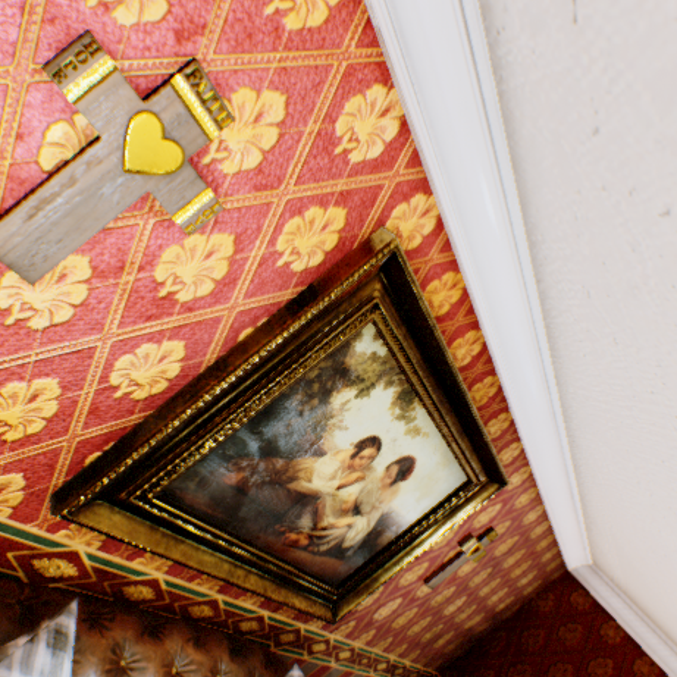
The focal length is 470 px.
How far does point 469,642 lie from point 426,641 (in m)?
0.96

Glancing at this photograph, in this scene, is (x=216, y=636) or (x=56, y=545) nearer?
(x=56, y=545)

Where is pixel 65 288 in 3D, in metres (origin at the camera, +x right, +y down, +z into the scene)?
(-0.70, -0.12, 1.22)

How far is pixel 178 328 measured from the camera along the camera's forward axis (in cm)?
141

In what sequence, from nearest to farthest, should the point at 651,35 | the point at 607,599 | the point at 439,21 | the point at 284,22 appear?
1. the point at 651,35
2. the point at 284,22
3. the point at 439,21
4. the point at 607,599

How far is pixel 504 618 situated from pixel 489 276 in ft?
14.5

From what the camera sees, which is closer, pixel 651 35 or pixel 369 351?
pixel 651 35

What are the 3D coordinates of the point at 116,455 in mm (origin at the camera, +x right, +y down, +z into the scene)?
(-705, 378, 1459)

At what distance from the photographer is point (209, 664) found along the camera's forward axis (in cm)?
203

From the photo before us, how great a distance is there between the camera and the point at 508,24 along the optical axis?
3.91 feet

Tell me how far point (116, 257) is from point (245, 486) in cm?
104

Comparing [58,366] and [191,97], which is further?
[58,366]

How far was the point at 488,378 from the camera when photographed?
7.53 ft

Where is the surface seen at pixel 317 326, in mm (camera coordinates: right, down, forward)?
(-70, -33, 1603)

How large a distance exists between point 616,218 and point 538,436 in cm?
178

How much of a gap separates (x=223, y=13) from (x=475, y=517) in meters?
2.98

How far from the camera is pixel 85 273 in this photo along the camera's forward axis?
1225 mm

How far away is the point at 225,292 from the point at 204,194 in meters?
0.30

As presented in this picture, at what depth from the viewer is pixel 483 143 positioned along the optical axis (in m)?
1.48

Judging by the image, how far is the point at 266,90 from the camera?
1.22 m

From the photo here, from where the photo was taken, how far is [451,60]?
1.32m

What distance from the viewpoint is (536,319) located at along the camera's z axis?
2.01 meters

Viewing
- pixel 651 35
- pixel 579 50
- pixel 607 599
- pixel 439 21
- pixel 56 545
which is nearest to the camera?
pixel 651 35
